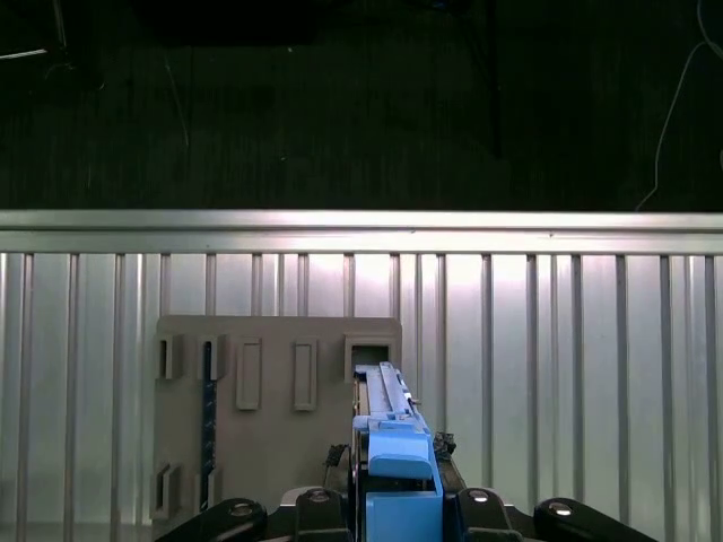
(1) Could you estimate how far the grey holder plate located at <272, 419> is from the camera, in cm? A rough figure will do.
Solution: 37 cm
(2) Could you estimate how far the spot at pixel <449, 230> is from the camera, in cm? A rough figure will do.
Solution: 39 cm
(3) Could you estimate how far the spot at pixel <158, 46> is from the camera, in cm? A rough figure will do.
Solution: 121 cm
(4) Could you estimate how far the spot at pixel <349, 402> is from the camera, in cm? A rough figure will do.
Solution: 37 cm
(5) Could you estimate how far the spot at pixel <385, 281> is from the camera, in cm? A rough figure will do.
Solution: 39 cm
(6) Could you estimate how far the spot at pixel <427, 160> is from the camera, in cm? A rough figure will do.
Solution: 121 cm
